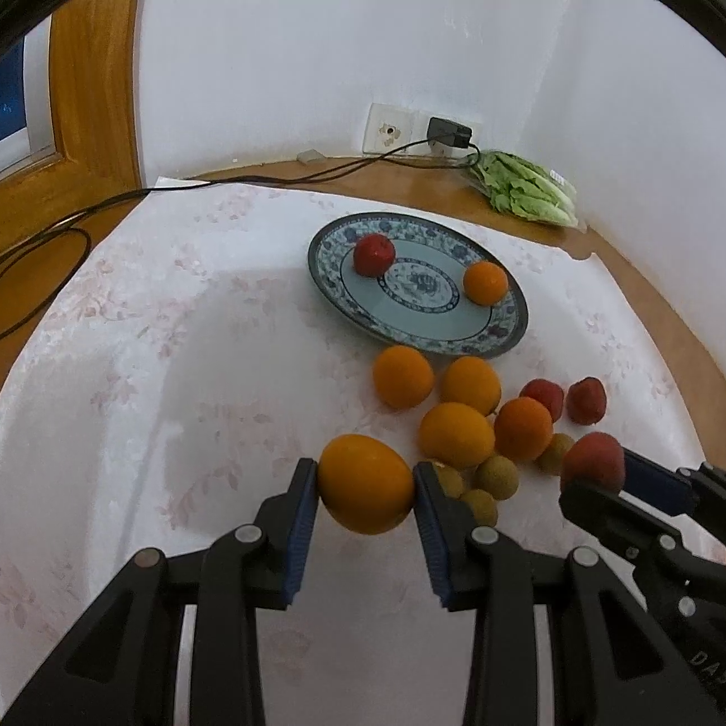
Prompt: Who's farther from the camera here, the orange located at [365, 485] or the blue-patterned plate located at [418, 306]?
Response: That's the blue-patterned plate.

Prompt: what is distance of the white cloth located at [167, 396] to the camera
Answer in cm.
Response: I'd estimate 16.6 centimetres.

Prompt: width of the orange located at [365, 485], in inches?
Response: Looks like 1.3 inches.

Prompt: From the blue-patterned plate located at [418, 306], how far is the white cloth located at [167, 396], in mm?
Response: Straight line: 176 millimetres.

